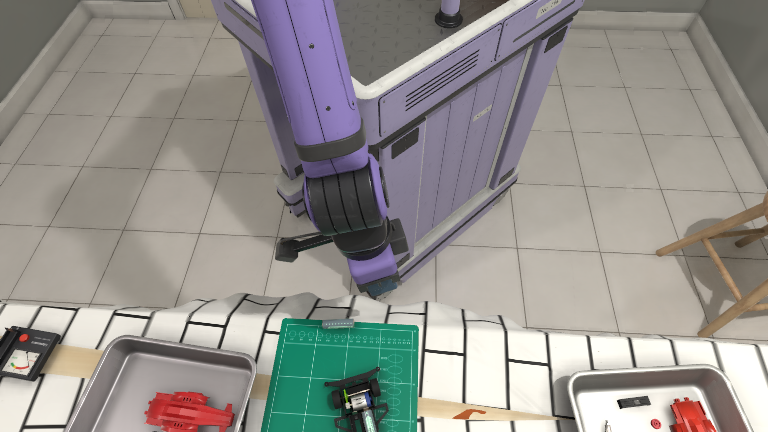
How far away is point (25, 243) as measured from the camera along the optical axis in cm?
165.2

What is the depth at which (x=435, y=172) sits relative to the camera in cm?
112.8

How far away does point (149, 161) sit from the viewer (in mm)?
1865

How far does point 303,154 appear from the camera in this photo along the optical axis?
0.388 m

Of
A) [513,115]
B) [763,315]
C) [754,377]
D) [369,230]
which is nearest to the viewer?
[369,230]

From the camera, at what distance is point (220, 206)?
1731 mm

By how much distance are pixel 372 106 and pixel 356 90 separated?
39 millimetres

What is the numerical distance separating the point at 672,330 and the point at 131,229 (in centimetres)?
198.5

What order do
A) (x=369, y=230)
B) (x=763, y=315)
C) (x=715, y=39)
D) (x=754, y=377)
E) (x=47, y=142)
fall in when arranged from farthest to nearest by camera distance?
(x=715, y=39) → (x=47, y=142) → (x=763, y=315) → (x=754, y=377) → (x=369, y=230)

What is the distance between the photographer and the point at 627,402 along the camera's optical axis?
0.611 meters

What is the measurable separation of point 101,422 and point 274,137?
0.941 metres

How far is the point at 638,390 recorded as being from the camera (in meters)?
0.629

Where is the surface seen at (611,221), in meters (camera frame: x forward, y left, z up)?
(1.665, -0.879, -0.021)

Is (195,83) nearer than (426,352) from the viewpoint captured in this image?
No

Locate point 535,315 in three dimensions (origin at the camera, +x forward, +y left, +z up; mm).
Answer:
(1467, -516, -339)

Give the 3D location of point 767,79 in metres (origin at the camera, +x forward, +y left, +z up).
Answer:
(1.776, -1.581, 0.563)

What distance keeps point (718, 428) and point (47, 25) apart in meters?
2.944

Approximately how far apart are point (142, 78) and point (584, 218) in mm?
2165

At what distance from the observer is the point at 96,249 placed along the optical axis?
163.3 cm

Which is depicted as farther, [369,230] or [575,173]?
[575,173]

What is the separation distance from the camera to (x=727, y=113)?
6.453 feet

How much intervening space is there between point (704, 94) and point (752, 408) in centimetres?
192.8

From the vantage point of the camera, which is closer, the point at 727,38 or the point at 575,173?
the point at 575,173
